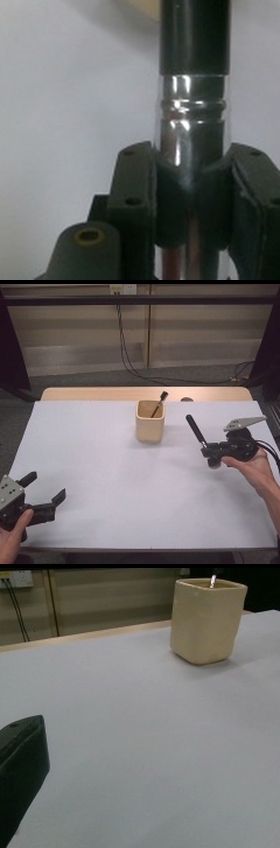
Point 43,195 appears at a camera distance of 19.5 centimetres.
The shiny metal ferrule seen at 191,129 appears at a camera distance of 7.3 centimetres.
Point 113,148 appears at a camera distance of 20.3 centimetres.
